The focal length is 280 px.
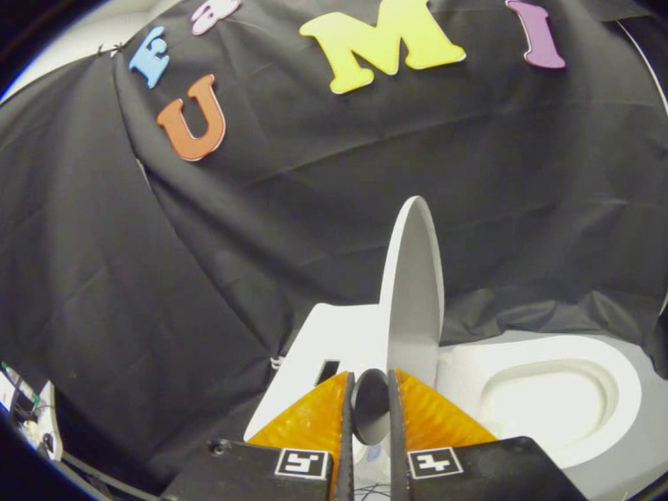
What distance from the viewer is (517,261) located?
2.977 feet

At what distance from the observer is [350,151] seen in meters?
0.847

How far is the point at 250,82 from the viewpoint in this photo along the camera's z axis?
2.493ft

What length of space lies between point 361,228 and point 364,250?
10.8 centimetres

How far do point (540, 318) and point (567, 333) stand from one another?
15.2cm

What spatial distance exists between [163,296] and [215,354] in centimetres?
37.1

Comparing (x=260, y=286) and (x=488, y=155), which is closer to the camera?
(x=488, y=155)

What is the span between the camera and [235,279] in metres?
1.261

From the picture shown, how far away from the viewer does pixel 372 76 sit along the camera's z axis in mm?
674

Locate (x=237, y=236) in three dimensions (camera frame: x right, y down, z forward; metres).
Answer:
(-0.407, -0.068, 1.146)

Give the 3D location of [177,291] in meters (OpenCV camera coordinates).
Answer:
(-0.672, 0.187, 1.062)

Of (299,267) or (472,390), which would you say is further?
(299,267)

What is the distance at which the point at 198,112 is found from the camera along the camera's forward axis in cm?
85.3

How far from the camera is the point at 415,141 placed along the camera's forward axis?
0.770m

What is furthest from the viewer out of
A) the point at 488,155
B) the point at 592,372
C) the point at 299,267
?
the point at 299,267

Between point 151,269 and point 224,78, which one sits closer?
point 224,78

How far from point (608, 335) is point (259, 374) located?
159.7 centimetres

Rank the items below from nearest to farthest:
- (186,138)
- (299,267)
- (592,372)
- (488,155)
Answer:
(592,372) < (488,155) < (186,138) < (299,267)

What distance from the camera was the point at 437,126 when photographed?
2.366 ft

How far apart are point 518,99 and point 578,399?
0.900 meters

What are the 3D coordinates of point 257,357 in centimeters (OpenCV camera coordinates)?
(-39.3, 58.7, 126.2)

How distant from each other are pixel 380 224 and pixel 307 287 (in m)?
0.497

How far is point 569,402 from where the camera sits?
0.315 metres
